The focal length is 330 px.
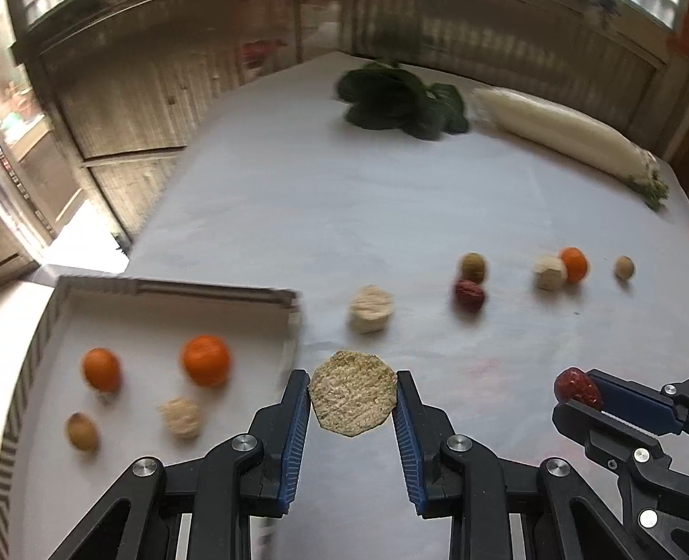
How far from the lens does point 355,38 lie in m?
0.48

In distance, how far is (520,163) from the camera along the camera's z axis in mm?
350

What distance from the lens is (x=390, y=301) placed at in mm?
224

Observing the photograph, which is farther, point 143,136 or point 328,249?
point 143,136

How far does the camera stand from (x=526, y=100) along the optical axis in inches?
13.52

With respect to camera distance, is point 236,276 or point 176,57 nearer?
point 236,276

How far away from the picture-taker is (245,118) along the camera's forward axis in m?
0.40

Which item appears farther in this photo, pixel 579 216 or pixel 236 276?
pixel 579 216

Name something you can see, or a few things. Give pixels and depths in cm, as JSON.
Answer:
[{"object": "white tabletop", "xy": [353, 209], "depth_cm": 29.4}]

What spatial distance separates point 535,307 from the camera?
0.24m

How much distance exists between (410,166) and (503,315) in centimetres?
18.4

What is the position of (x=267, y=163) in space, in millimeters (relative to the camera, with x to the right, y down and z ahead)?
(-81, -125, 336)

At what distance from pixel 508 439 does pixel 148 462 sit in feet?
0.67

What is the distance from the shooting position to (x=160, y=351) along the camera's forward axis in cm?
21.2

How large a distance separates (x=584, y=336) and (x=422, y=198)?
193mm

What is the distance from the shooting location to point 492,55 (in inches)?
18.00

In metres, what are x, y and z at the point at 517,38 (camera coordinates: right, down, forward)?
(0.298, -0.432, 0.415)

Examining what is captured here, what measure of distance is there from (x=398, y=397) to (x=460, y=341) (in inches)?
5.28
